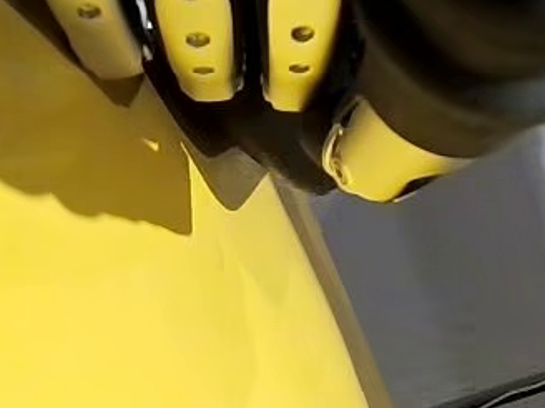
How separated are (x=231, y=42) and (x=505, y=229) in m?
0.727

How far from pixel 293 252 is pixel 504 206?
600 millimetres

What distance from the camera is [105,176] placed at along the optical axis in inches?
4.47

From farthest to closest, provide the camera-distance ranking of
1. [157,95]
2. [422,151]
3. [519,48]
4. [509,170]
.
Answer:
1. [509,170]
2. [157,95]
3. [422,151]
4. [519,48]

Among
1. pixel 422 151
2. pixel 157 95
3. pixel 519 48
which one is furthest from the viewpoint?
pixel 157 95

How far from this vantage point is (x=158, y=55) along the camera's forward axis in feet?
0.306

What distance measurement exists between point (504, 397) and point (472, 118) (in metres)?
0.818

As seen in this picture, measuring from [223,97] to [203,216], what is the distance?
5.7cm

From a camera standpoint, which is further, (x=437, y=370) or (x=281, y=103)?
(x=437, y=370)

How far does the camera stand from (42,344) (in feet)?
0.222

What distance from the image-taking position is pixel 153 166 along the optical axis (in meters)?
0.131

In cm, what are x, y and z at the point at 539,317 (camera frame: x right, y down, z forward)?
(39.3, 16.5, 74.7)

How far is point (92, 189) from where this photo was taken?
0.354ft

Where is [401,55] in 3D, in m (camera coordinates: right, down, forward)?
(0.019, -0.022, 0.070)

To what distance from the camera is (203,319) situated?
11.4 centimetres

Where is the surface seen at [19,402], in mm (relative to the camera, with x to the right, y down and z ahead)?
(-31, 24, 64)

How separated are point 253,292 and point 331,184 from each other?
54mm

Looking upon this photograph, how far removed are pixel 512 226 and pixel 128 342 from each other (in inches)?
29.65

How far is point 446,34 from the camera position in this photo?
0.208 ft

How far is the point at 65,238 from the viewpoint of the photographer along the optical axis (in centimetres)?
8.7

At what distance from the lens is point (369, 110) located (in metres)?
0.086

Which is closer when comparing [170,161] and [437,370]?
[170,161]

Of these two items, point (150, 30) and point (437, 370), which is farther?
point (437, 370)
